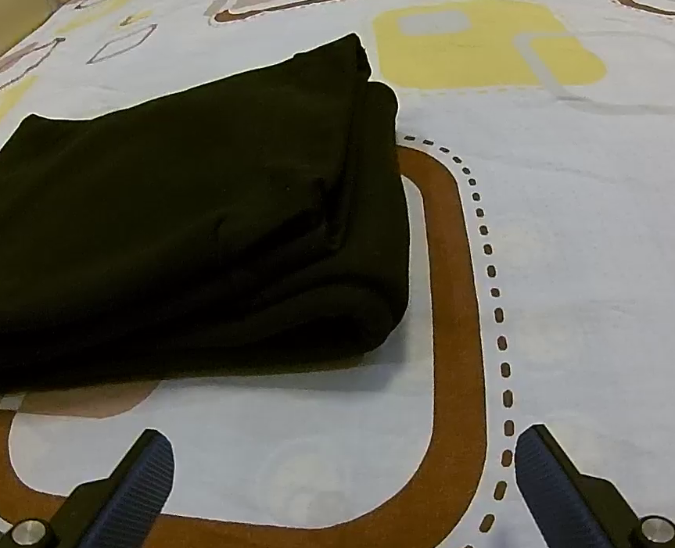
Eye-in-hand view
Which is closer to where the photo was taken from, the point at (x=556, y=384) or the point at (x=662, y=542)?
the point at (x=662, y=542)
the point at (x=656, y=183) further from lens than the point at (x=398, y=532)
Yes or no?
yes
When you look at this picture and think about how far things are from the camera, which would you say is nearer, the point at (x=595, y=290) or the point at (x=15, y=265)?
the point at (x=595, y=290)
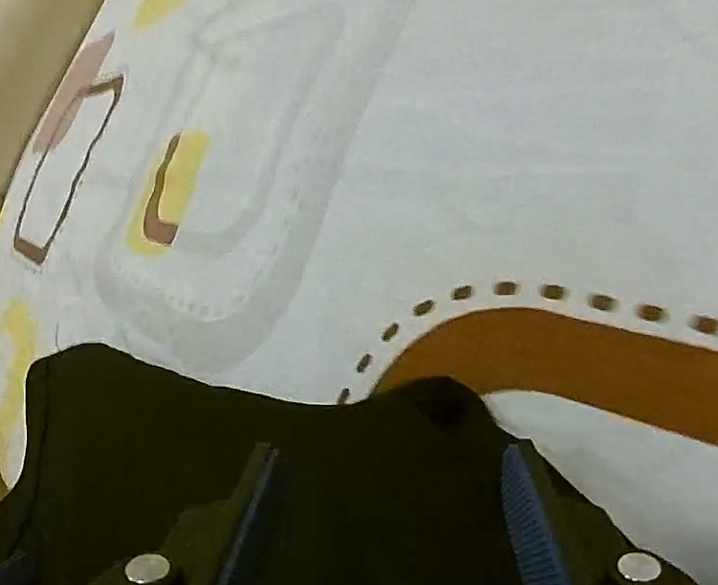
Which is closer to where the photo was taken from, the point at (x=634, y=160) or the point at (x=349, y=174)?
the point at (x=634, y=160)
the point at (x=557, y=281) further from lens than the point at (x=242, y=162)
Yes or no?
no
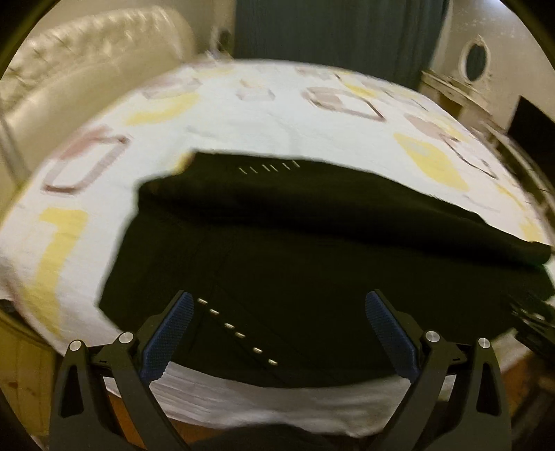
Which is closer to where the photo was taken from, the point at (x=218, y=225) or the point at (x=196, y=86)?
the point at (x=218, y=225)
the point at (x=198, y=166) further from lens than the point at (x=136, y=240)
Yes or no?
yes
